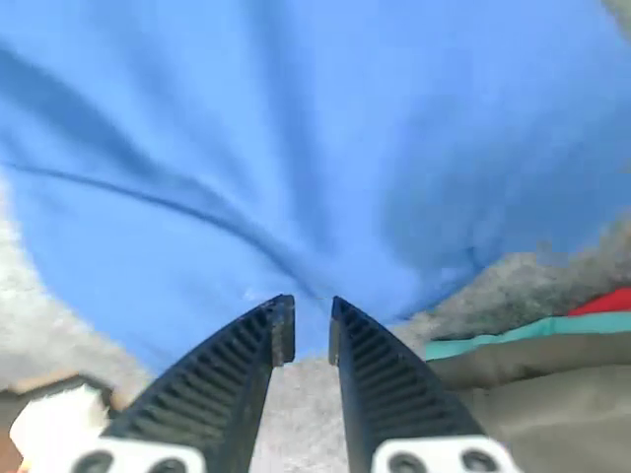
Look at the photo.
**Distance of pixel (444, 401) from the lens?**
3.6 inches

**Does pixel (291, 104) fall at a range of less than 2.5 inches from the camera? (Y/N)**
N

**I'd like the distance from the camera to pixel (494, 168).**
5.7 inches

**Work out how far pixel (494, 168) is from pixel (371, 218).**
1.8 inches

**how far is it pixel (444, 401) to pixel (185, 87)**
4.7 inches

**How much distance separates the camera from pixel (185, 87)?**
5.6 inches

